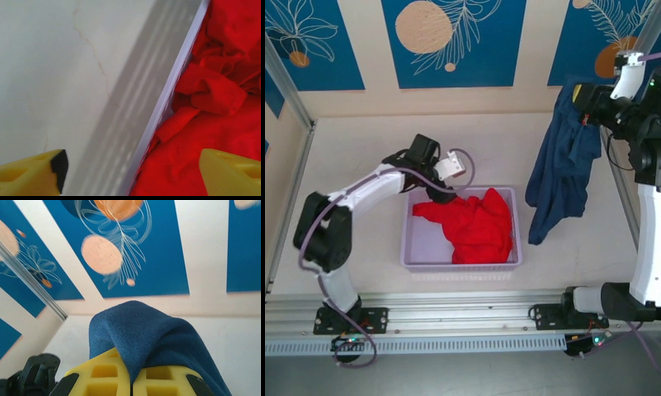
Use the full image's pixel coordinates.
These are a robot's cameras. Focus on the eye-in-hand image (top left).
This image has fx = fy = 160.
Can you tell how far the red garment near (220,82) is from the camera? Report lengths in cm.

12.8 cm

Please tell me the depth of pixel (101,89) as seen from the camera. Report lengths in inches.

8.5 in

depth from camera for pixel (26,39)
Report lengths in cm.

24.5 cm

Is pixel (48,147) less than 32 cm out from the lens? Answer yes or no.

yes

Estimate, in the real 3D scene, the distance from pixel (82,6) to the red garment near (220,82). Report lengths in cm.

22.2 cm

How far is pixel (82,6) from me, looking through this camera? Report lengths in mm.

240 mm

